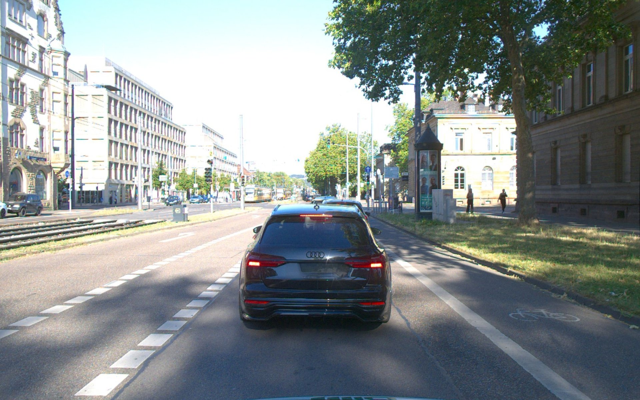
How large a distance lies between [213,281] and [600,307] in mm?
6348

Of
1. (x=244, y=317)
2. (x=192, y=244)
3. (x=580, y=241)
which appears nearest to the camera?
(x=244, y=317)

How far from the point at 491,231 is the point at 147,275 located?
1350 centimetres

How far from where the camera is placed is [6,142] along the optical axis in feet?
149

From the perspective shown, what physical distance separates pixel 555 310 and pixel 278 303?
13.4 ft

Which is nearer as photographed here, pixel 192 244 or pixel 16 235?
pixel 192 244

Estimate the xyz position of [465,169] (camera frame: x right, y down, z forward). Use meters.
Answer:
(16.93, -3.18, 64.89)

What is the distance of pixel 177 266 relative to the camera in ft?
37.9

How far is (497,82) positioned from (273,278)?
20.3m

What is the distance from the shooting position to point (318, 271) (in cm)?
588

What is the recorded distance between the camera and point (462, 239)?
1785 cm

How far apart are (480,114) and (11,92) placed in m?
49.1

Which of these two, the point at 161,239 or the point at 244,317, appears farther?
the point at 161,239

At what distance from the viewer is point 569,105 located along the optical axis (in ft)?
97.7

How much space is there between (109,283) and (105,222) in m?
24.0

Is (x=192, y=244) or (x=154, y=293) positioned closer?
(x=154, y=293)

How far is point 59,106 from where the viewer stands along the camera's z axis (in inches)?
2119

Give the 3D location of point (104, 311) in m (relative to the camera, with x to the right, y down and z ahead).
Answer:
(-2.95, 1.46, 7.20)

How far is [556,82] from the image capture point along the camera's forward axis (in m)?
26.4

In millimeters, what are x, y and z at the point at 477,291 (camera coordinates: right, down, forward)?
(2535, 1511, 8978)

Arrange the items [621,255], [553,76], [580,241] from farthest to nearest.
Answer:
[553,76] → [580,241] → [621,255]

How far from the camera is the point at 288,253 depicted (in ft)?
19.4

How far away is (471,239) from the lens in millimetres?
17613
